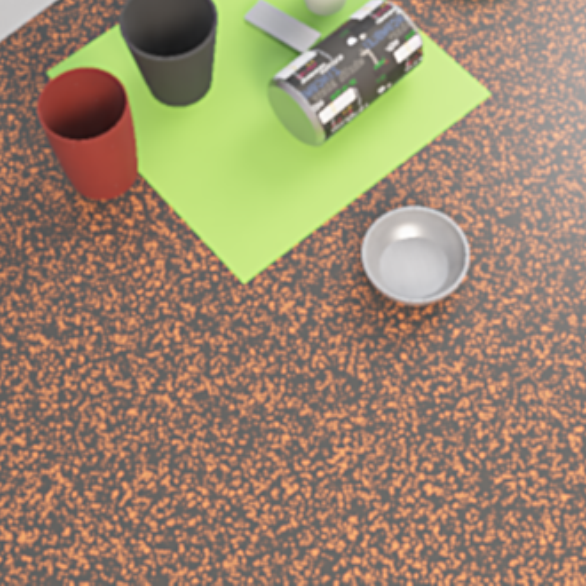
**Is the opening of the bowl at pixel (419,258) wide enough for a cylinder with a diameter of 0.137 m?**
no

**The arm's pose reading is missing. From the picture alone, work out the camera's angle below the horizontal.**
~64 deg

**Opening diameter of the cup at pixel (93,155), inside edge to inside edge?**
~0.065 m

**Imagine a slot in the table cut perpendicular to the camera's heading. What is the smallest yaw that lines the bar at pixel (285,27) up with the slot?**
~37 deg

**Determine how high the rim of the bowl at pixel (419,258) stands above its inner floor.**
~0.022 m

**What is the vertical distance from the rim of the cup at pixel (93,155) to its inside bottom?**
~0.090 m

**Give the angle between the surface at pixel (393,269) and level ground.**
~0 deg

